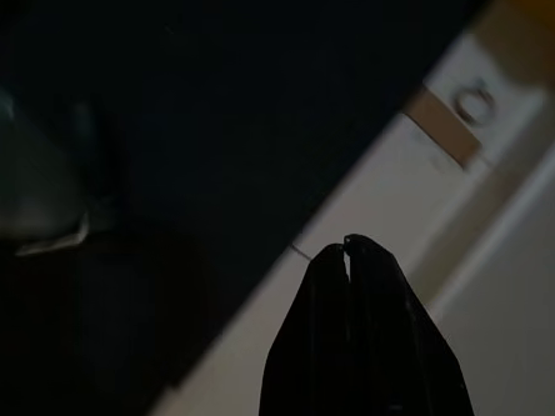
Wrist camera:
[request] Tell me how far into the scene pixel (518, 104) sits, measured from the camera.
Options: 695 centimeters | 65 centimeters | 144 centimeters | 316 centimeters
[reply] 65 centimeters
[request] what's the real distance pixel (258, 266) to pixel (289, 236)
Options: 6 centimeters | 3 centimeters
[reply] 6 centimeters
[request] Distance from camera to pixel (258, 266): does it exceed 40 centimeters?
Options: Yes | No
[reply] Yes
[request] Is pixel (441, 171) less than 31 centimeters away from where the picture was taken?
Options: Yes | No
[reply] No
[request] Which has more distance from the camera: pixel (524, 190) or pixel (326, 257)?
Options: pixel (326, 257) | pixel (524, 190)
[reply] pixel (524, 190)
